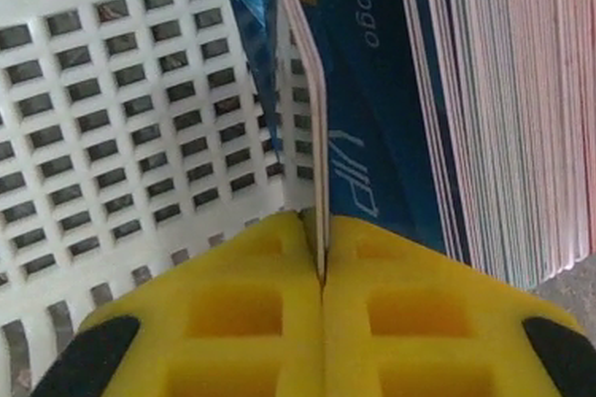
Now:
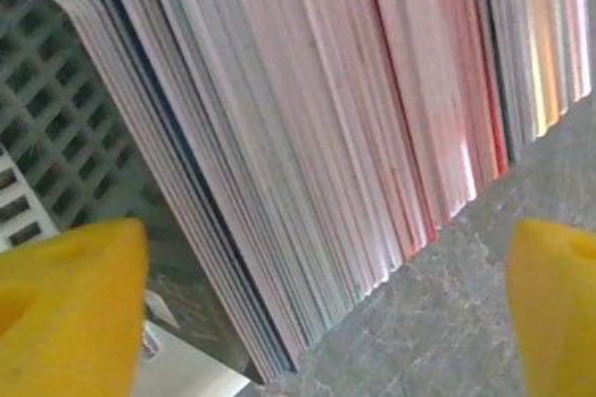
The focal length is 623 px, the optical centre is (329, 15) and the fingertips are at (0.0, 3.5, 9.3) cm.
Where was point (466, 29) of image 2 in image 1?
out of view
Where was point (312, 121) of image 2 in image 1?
[539, 93]
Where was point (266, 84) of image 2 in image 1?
[509, 49]
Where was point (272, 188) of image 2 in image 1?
[494, 148]
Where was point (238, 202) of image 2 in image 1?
[465, 153]
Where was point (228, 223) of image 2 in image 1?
[456, 169]
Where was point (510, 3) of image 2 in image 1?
out of view
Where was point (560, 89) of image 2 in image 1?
out of view
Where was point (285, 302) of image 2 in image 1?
[482, 261]
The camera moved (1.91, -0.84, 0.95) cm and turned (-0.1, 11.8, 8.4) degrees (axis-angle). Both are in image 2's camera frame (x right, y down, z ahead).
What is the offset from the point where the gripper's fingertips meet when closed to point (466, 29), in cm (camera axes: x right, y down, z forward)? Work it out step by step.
Same point in image 1: out of view, so can't triangulate
Depth ≈ 13.4 cm
Right of the camera = (x - centre x) · depth / focal length = (466 - 329) · 13.4 / 623 = 2.9 cm
Down from the camera = (y - centre y) · depth / focal length = (29 - 15) · 13.4 / 623 = 0.3 cm
From the fingertips = (right, down, depth) - fingertips = (2.9, 0.3, 13.4) - (0.0, 3.5, 9.3) = (2.9, -3.2, 4.1) cm
Between the fingers? no
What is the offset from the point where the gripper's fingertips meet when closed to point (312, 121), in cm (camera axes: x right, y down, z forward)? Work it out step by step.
Same point in image 1: (539, 93)
Lens distortion: small
Corrected for the turn = (539, 93) rotated by (0.1, -11.8, -8.4) degrees = (412, 67)
Shift in x = 412 - 312 = 100 px
Pixels from centre = 412 - 329 = 83 px
Depth = (focal length · move right - pixels from centre · move ahead) / shift = (623 · 1.91 - 83 · 0.95) / 100 = (1189.93 - 78.85) / 100 = 1111.08 / 100 = 11.1 cm
Right of the camera = (x - centre x) · depth / focal length = (312 - 329) · 11.1 / 623 = -0.3 cm
Down from the camera = (y - centre y) · depth / focal length = (121 - 15) · 11.1 / 623 = 1.9 cm
From the fingertips = (right, down, depth) - fingertips = (-0.3, 1.9, 11.1) - (0.0, 3.5, 9.3) = (-0.3, -1.6, 1.8) cm
Between the fingers? no
